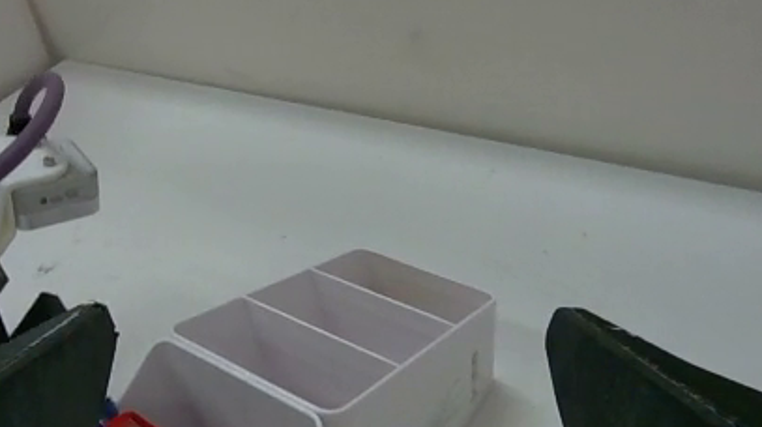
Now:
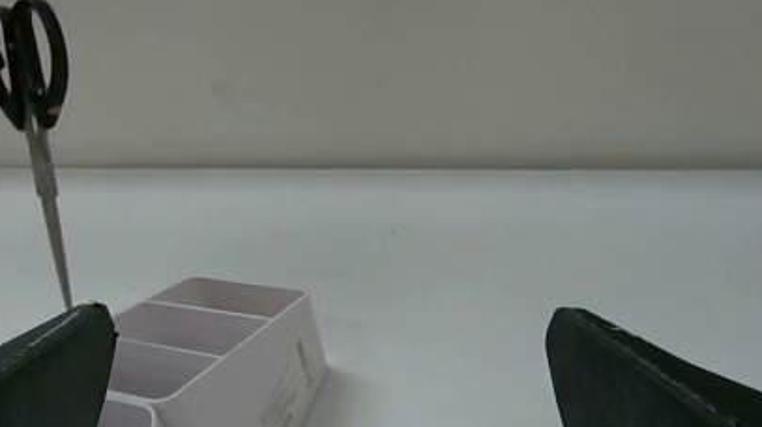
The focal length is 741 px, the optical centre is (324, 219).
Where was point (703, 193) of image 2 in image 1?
out of view
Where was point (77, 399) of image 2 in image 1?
on the gripper
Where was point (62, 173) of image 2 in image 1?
[227, 96]
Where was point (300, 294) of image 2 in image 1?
[486, 298]
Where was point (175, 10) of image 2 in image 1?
out of view
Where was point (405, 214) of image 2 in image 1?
[601, 218]
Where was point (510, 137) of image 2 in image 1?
[746, 153]
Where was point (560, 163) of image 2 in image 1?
out of view
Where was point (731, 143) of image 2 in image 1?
out of view
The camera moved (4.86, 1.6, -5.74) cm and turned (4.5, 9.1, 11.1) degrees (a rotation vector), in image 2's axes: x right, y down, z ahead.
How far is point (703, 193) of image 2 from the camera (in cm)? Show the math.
In image 1: out of view, so can't triangulate
Depth ≈ 57.4 cm
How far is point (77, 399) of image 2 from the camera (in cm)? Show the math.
In image 1: it moves with the camera, so can't triangulate
Depth ≈ 13.2 cm
